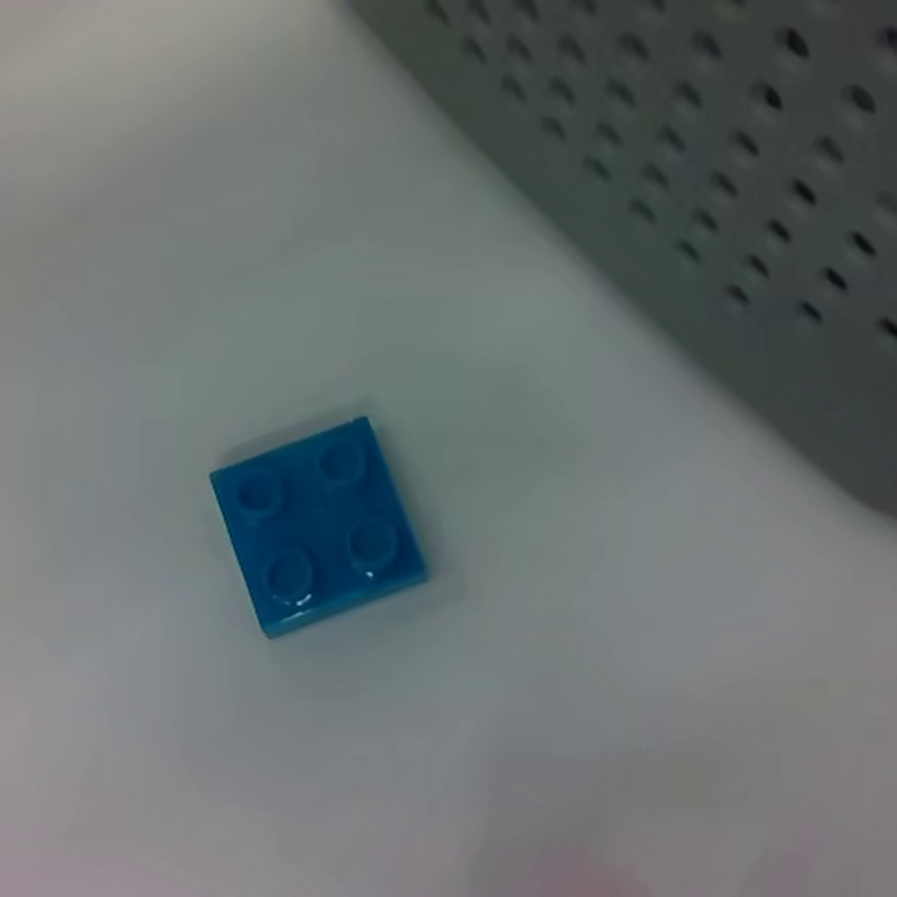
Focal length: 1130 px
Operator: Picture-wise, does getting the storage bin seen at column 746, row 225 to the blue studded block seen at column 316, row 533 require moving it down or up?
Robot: Down.
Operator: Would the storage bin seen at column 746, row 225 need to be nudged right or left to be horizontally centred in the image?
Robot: Left.
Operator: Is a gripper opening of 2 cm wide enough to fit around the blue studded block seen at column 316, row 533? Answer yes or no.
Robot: No.
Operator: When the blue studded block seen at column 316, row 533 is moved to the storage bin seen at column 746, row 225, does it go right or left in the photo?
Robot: Right.
